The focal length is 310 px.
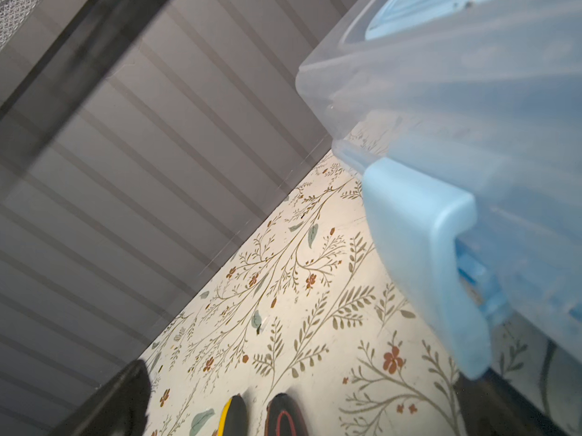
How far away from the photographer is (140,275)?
0.511 m

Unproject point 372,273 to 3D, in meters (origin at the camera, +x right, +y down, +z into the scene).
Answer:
(0.059, 0.037, 0.225)

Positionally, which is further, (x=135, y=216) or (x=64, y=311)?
(x=64, y=311)

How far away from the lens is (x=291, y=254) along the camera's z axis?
33.7cm

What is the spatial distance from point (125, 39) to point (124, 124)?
3.97 inches

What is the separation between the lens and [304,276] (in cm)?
29.2

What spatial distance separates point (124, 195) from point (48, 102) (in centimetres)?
14.0

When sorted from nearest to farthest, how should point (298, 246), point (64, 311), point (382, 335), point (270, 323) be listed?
1. point (382, 335)
2. point (270, 323)
3. point (298, 246)
4. point (64, 311)

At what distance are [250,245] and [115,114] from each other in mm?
243

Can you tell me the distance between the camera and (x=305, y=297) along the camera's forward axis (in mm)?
271

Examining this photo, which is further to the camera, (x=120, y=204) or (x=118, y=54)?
(x=120, y=204)

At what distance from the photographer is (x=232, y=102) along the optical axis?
0.440 metres

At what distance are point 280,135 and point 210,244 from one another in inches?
7.77

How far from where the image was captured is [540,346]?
0.408 ft

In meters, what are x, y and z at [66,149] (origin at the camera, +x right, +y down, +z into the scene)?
(-0.299, -0.087, 0.429)

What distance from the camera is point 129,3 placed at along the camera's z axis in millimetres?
381

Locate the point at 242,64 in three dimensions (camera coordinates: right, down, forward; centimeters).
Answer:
(-6.6, -19.8, 42.4)

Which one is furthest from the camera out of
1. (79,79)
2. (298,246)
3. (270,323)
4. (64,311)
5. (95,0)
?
(64,311)

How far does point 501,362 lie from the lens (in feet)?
0.433

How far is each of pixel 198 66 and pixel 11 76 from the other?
0.222m

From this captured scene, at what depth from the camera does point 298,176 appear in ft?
1.624

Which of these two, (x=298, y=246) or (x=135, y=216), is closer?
(x=298, y=246)

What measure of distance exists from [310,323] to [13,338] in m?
0.522
